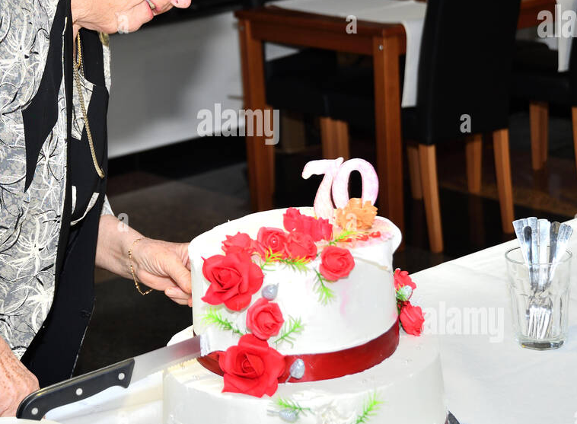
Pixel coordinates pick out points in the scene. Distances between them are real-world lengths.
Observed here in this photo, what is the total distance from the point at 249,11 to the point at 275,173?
1.02m

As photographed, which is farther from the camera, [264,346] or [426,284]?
[426,284]

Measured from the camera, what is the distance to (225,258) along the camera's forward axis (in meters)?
1.02

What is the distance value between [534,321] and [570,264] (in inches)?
3.3

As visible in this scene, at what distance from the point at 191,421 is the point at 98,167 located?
59cm

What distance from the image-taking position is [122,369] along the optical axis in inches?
47.0

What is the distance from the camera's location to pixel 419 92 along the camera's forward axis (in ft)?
12.5

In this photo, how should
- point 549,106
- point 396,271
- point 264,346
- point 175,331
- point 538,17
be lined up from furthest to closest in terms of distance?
point 549,106, point 538,17, point 175,331, point 396,271, point 264,346

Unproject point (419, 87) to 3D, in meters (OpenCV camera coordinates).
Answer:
(0.47, -0.45, 3.81)

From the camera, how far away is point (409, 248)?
399 cm

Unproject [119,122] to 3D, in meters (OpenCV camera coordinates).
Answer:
(-0.84, -0.45, 5.22)

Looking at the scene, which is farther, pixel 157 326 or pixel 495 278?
pixel 157 326

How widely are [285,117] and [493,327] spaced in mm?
3970

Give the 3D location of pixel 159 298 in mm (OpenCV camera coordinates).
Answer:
(-450, 300, 3691)

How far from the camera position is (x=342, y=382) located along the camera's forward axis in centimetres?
102

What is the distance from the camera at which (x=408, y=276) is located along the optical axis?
1274 millimetres

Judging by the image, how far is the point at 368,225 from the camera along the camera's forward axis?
1.13 metres

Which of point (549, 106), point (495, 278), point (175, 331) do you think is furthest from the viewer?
point (549, 106)

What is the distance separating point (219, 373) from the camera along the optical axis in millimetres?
1068

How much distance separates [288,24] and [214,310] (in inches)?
126

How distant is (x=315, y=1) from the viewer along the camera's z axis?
4.41 metres

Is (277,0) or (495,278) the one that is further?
(277,0)

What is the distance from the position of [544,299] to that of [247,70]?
320cm
